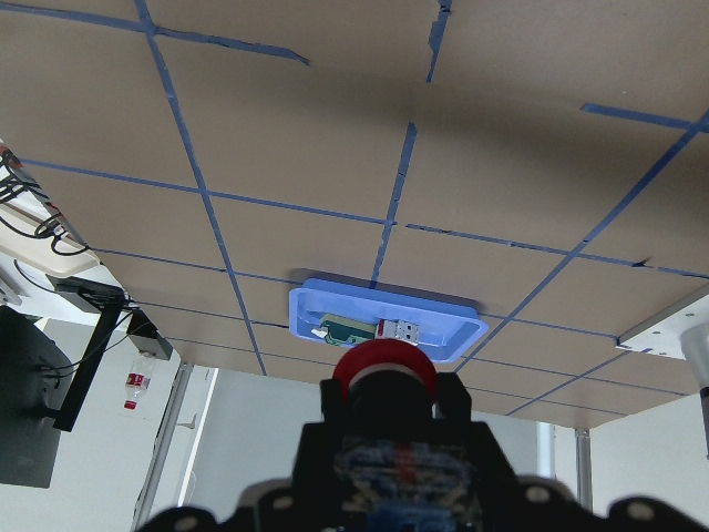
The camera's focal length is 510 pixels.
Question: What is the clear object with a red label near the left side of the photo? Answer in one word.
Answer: Bottle

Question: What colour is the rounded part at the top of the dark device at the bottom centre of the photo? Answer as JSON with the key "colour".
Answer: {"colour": "red"}

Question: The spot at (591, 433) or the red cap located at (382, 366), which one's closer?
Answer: The red cap located at (382, 366).

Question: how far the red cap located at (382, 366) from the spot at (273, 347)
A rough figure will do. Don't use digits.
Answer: One hundred eight centimetres.

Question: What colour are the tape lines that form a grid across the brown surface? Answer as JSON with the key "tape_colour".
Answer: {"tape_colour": "blue"}

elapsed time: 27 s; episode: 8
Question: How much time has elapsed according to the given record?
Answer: The elapsed time is 27 seconds.

